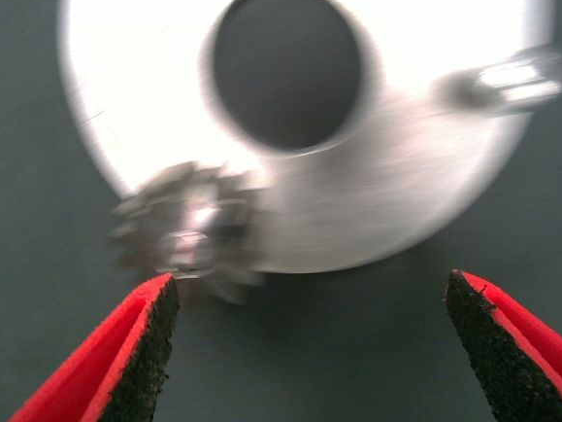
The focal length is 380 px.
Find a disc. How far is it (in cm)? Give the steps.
Position in the image: (351, 198)
Endpoints: (74, 114), (528, 114)
Span in pixels = 528 − 74 = 454 px
Real span ≈ 14.5 cm
Distance = focal length × real span / span in pixels = 380 × 14.5 / 454 = 12.1 cm
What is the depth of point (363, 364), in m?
0.149
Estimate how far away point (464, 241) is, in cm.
12.8
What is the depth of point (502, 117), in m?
0.109
